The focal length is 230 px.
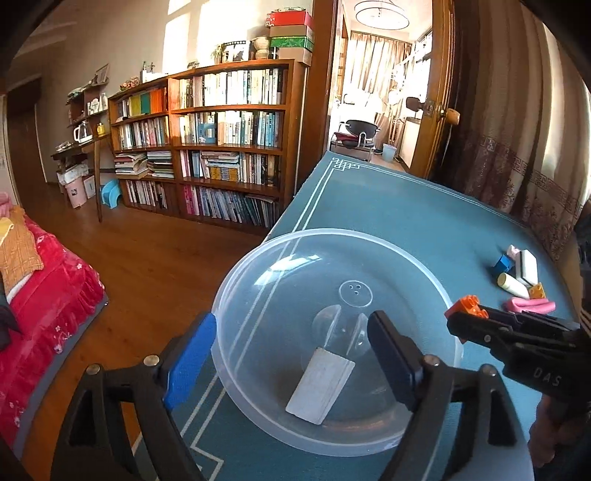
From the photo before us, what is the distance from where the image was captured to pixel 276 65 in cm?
85.9

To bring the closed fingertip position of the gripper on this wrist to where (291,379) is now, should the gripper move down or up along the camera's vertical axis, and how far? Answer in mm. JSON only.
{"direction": "down", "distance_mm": 67}

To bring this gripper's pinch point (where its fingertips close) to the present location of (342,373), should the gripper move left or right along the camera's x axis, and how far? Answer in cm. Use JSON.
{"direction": "right", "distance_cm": 3.6}

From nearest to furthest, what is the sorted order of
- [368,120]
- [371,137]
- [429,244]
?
[429,244] < [371,137] < [368,120]

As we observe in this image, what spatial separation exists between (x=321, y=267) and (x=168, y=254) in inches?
51.54

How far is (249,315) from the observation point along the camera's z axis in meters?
0.207

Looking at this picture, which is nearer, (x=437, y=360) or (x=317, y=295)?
(x=437, y=360)

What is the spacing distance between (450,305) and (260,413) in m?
0.197

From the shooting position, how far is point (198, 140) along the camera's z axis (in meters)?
1.249

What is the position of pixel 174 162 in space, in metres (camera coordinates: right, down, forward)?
(-0.814, -0.632, 1.341)

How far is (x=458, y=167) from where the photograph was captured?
727mm

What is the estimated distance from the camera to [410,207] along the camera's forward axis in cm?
40.0

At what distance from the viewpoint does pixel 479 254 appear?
11.94 inches

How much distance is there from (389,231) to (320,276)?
0.159m

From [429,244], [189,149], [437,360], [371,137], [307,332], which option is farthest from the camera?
[371,137]

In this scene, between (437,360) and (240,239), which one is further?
(240,239)

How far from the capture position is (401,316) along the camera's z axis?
0.691ft

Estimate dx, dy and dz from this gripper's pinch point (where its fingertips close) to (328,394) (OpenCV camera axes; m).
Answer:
(0.027, 0.064, 0.004)

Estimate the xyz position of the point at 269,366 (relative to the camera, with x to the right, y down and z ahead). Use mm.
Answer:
(-18, 94, 171)

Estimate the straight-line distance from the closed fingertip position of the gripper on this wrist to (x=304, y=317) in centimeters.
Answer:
8.2

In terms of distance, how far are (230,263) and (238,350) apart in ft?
3.709

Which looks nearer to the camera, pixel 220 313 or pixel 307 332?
pixel 220 313

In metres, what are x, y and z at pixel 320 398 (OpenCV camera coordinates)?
(0.020, 0.102, 0.134)

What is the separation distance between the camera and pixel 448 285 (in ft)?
0.811

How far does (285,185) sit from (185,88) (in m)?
0.950

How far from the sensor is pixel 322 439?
4.18 inches

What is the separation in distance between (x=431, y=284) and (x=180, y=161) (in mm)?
1619
